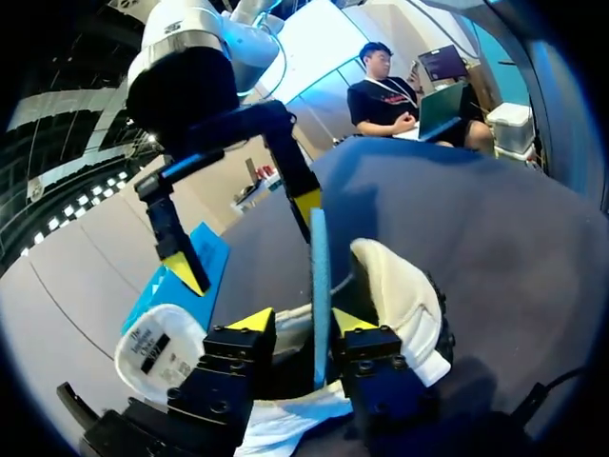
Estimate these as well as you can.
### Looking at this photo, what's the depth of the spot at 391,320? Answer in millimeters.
82mm.

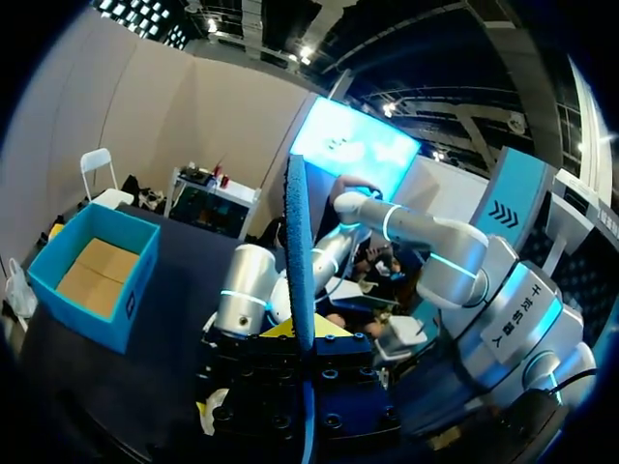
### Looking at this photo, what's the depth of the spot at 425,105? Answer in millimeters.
4785mm.

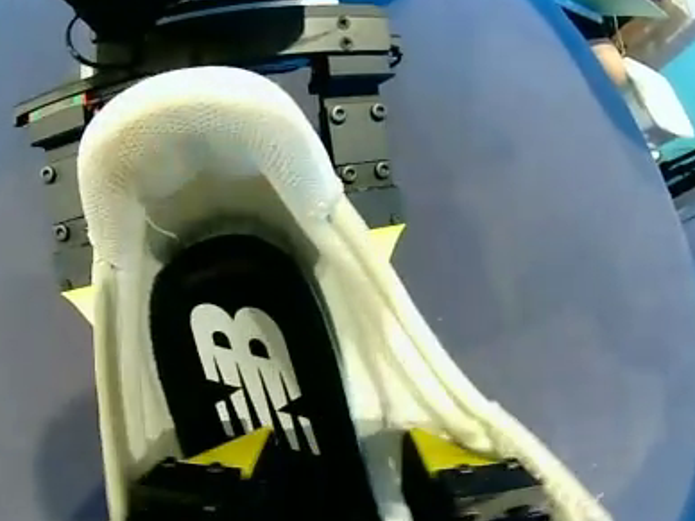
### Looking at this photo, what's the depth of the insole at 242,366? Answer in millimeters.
108mm.

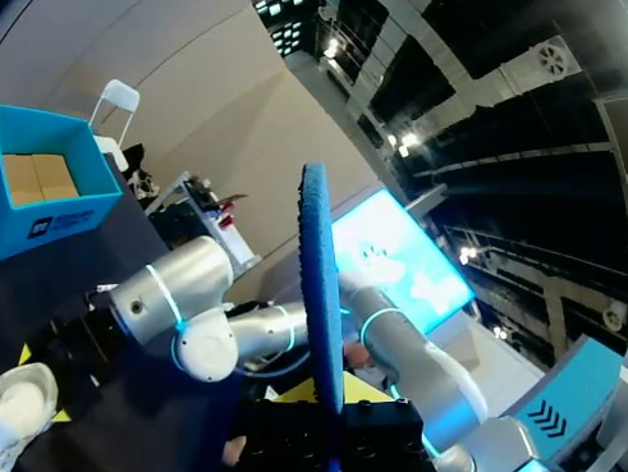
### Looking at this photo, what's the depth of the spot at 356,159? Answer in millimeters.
2221mm.

